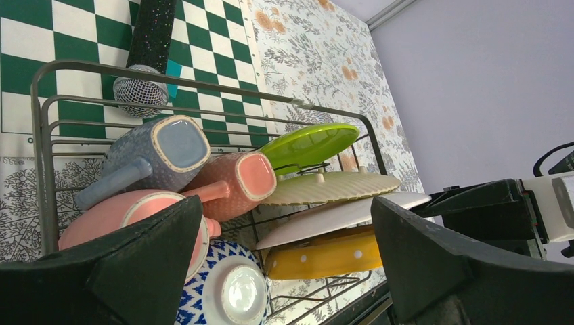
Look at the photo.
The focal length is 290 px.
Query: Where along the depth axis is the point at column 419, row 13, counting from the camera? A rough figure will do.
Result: 85 cm
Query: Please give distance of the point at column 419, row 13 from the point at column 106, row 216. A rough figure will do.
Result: 97 cm
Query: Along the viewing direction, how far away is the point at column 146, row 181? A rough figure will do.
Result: 21 cm
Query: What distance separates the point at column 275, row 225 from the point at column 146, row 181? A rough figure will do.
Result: 23 cm
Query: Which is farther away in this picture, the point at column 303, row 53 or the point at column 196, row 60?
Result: the point at column 303, row 53
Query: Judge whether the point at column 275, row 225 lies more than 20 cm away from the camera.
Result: yes
